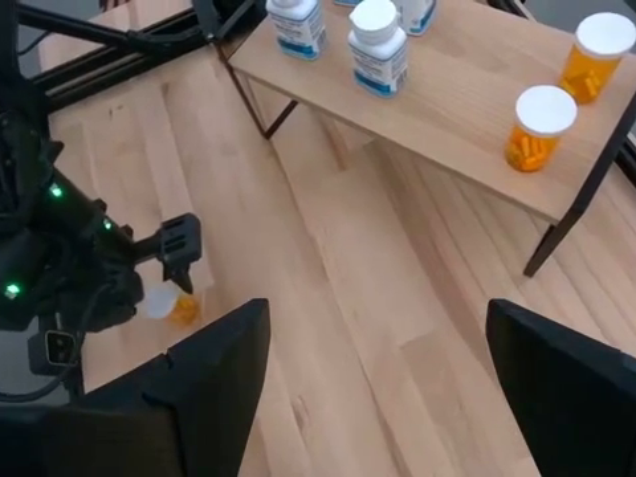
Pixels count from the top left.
**Question:** Let me know whether the translucent orange white-capped bottle seen at [547, 110] exceeds 20 millimetres in width. Reply YES or NO.
**Answer:** YES

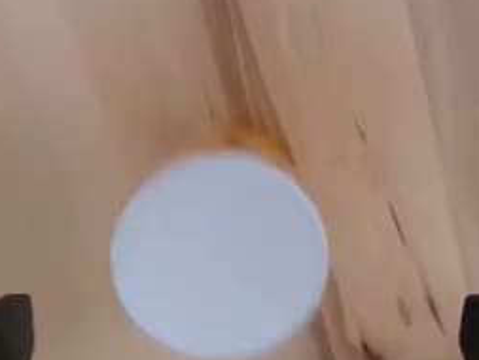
**Question:** Let me know whether the white cap seen at [220, 235] exceeds 20 millimetres in width. Reply YES or NO.
**Answer:** YES

